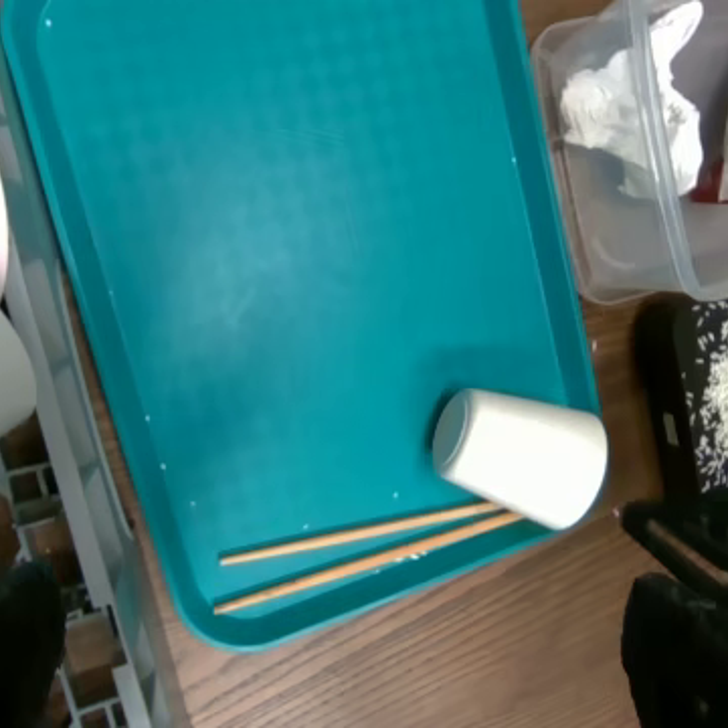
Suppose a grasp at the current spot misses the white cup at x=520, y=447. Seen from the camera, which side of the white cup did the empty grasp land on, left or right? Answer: Left
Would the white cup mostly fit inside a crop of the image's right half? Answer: Yes
